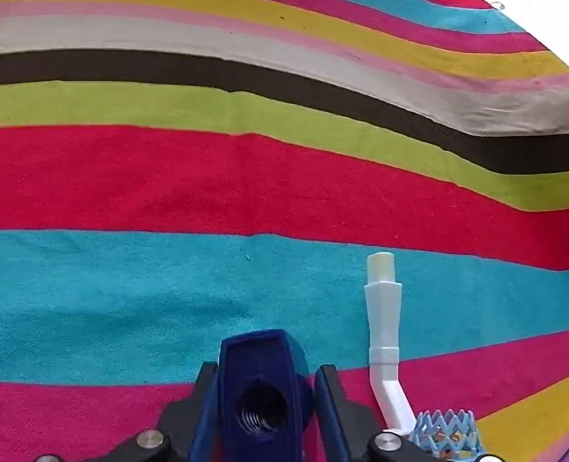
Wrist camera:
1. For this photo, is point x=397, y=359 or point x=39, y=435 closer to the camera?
point x=39, y=435
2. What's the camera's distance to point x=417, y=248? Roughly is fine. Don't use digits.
twenty centimetres
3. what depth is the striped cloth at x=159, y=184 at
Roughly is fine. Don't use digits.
sixteen centimetres
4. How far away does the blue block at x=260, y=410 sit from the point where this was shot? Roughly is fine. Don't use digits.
ten centimetres
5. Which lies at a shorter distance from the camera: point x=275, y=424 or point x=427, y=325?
point x=275, y=424
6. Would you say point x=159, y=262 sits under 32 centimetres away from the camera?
yes
